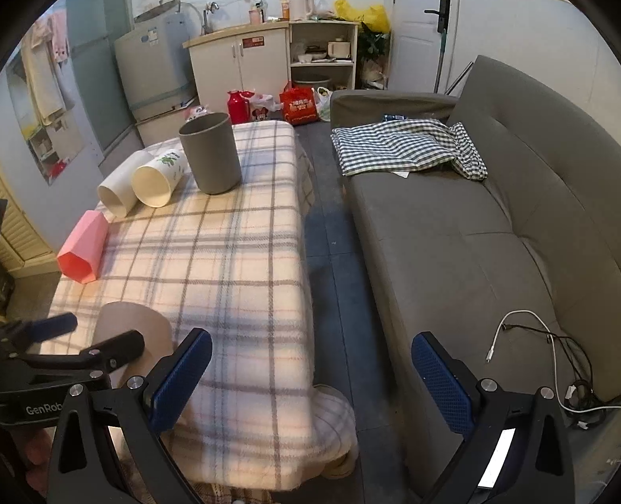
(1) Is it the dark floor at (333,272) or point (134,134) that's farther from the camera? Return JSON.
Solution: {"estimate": "point (134,134)"}
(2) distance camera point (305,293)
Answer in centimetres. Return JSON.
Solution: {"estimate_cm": 24.2}
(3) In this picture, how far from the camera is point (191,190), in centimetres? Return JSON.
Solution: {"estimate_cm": 33.4}
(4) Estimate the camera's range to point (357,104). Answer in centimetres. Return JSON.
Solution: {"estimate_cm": 82.0}
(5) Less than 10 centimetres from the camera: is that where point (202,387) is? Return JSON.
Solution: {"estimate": false}
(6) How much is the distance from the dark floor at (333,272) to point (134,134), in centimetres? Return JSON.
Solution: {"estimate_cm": 192.7}
